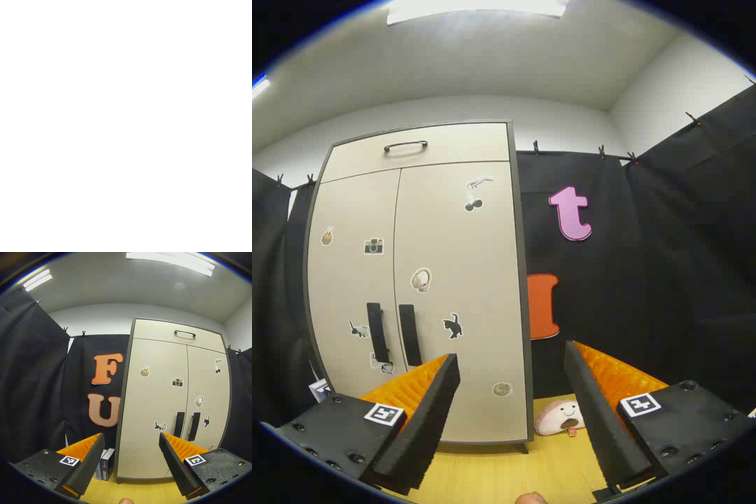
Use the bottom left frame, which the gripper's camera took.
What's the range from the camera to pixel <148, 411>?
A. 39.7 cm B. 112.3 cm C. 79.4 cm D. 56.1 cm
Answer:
A.
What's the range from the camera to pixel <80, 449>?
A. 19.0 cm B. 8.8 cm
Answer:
B.
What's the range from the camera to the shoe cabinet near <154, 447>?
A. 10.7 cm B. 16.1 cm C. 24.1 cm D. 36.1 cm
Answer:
D.
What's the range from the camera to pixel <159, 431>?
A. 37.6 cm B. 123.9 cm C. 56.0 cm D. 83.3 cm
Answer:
A.
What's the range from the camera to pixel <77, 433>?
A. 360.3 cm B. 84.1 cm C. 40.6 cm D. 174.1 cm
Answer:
B.
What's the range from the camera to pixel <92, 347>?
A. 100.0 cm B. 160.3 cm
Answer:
A.
